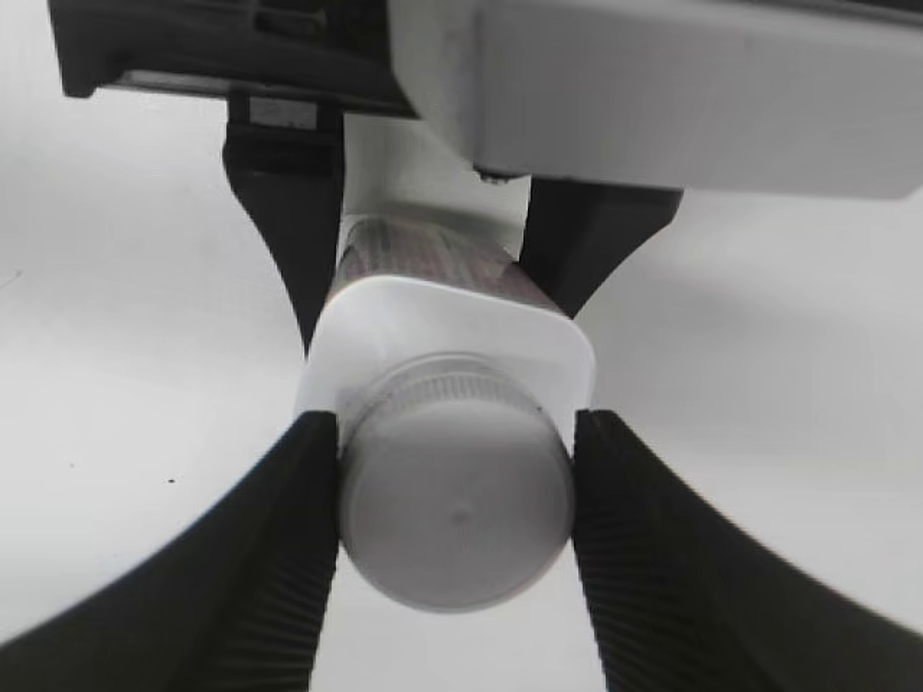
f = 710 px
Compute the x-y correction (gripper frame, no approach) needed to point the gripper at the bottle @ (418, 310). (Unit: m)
The sideways and vertical offset from the gripper's axis to the bottle @ (418, 310) is 0.007 meters left and 0.022 meters up.
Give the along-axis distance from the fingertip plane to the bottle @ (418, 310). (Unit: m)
Moving straight along its axis, the tool tip reaches the level of the bottle @ (418, 310) after 0.017 meters.
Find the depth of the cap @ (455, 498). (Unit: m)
The cap @ (455, 498) lies at roughly 0.107 meters from the camera.
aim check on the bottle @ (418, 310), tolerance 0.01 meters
no
